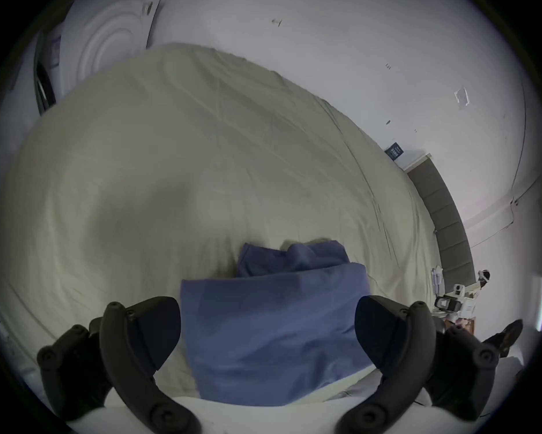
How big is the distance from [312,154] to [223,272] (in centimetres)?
34.7

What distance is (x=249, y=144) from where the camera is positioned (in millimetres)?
282

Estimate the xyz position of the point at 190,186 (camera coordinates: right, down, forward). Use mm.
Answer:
(-104, -40, 193)

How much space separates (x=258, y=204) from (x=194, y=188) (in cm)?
9.2

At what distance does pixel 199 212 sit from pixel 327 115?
834 millimetres

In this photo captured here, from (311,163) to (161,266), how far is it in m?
0.350

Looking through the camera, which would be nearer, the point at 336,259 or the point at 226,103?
the point at 336,259

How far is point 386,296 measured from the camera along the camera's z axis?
31.0 cm

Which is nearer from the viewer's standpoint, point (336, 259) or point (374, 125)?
point (336, 259)

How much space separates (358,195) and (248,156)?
0.333 metres

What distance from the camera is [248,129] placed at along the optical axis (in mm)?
301

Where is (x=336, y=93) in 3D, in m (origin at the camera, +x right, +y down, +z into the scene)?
(0.406, -0.764, 0.779)

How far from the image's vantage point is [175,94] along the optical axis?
0.804 feet

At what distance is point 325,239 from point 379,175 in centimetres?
67.6

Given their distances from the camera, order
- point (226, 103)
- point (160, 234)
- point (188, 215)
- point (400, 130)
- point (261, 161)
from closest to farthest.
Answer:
point (160, 234) → point (188, 215) → point (261, 161) → point (226, 103) → point (400, 130)

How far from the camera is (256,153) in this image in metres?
0.281

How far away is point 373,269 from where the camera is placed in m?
0.319

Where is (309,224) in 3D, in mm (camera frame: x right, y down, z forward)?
(64, 12, 270)

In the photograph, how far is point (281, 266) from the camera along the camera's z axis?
207 millimetres

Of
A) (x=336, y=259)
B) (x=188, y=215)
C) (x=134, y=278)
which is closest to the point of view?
(x=134, y=278)

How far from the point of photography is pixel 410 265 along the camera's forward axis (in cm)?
48.7

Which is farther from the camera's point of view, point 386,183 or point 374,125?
point 374,125

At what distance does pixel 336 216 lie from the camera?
32.2 cm
